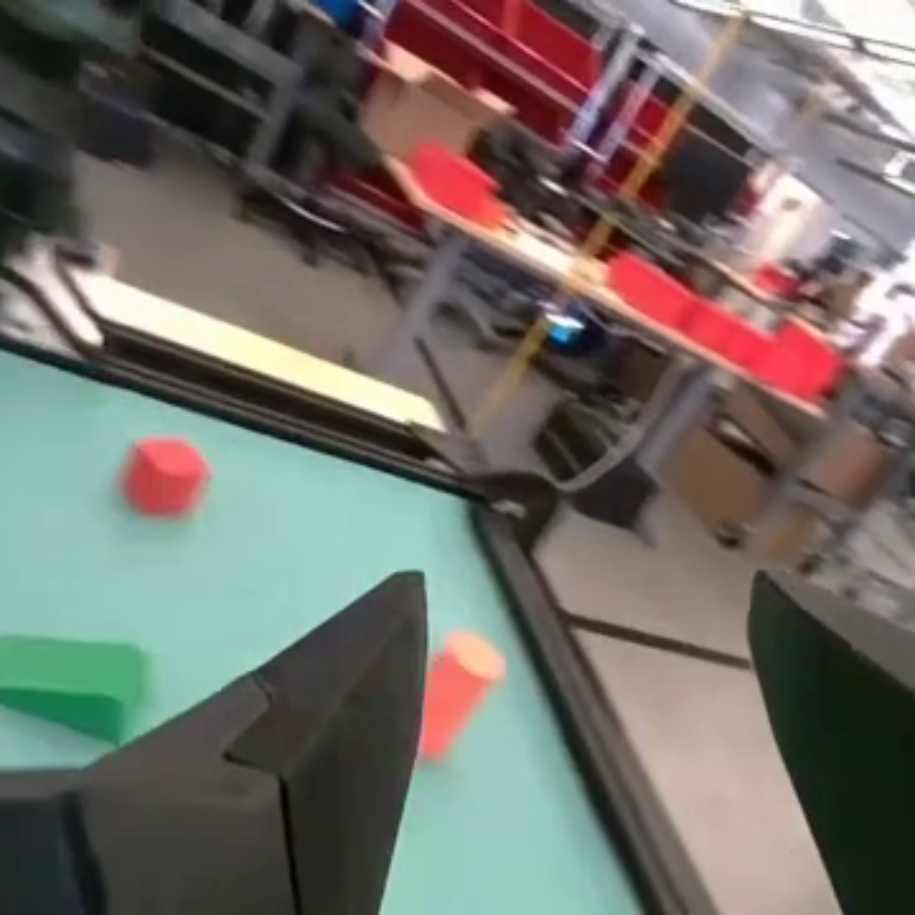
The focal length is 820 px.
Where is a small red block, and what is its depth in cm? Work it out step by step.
Location: (163, 479)
Edges: (128, 466), (201, 488)
Apparent size = sqrt((201 - 128)^2 + (488 - 466)^2) = 76 px
Actual size ≈ 3.7 cm
Distance = focal length * actual size / apparent size = 820 * 3.7 / 76 = 39.9 cm
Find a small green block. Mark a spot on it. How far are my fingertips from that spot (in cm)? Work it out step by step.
Where the fingertips would meet: pixel (589, 601), depth ≈ 10.9 cm
Small green block: pixel (67, 682), depth ≈ 30.0 cm
Forward = object depth - fingertip depth = 30.0 - 10.9 = 19.1 cm
Right of the fingertips ≈ -17.3 cm
Down from the fingertips ≈ 6.3 cm
Total distance = sqrt(forward^2 + right^2 + down^2) = sqrt(19.1^2 + (-17.3)^2 + 6.3^2) = 26.5 cm
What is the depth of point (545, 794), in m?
0.410
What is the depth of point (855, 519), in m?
3.534
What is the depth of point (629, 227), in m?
3.495
